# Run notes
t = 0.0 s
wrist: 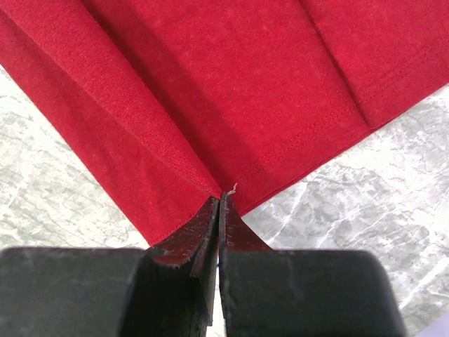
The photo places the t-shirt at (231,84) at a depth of 17.0 centimetres.
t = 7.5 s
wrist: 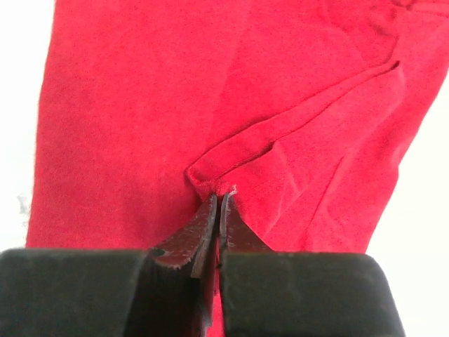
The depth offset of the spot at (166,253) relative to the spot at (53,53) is -5.2 centimetres.
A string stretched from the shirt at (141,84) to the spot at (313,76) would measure 10.5 centimetres.
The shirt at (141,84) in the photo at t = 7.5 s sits 14.1 centimetres from the camera.
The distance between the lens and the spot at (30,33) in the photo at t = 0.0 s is 14.9 centimetres.
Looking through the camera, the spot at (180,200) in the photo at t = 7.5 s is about 16.5 centimetres away.
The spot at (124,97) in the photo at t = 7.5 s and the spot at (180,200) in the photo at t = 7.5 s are 6.5 centimetres apart.
